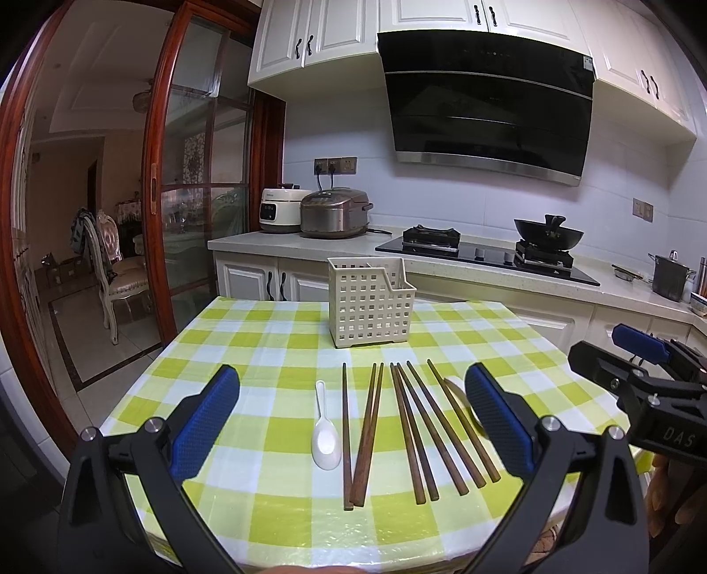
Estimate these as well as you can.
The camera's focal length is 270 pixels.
How far from the camera would you say the surface at (343, 492) is?
A: 0.099 metres B: 0.021 metres C: 0.046 metres D: 0.212 metres
D
How far from the camera would you say the surface at (388, 360) is?
A: 0.639 metres B: 0.449 metres
B
How far from the camera would you say the surface at (356, 375) is?
A: 0.225 metres B: 0.406 metres C: 0.734 metres
B
How far from the camera would you say the surface at (212, 214) is?
A: 0.821 metres B: 2.030 metres C: 1.291 metres D: 0.522 metres
C
How far from the camera would you say the surface at (230, 155) is?
A: 2.167 metres B: 0.781 metres C: 0.469 metres D: 1.301 metres
D
How far from the camera would you say the surface at (272, 433) is?
A: 0.283 metres B: 0.755 metres C: 0.462 metres
A
Estimate the camera's range to the surface at (389, 369).
A: 0.839 metres B: 0.213 metres C: 0.422 metres D: 0.107 metres
C
